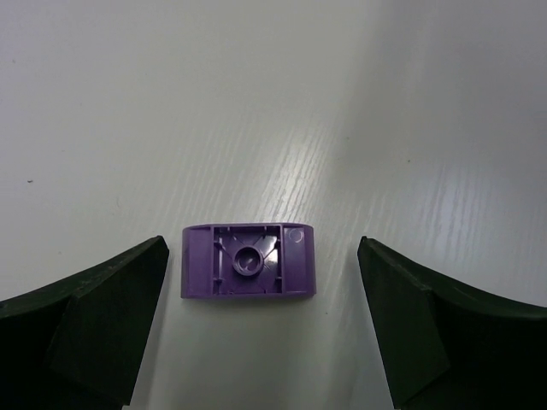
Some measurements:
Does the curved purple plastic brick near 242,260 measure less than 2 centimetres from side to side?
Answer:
no
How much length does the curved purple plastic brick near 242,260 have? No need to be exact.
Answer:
6 centimetres
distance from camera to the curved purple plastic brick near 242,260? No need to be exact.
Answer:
15 centimetres
